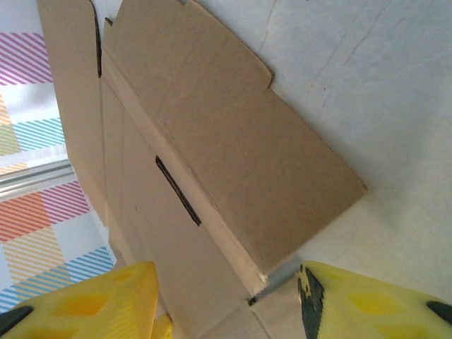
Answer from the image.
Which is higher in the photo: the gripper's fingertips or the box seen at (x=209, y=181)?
the box seen at (x=209, y=181)
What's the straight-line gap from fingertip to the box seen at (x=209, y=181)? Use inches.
1.6
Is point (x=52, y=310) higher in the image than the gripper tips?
no
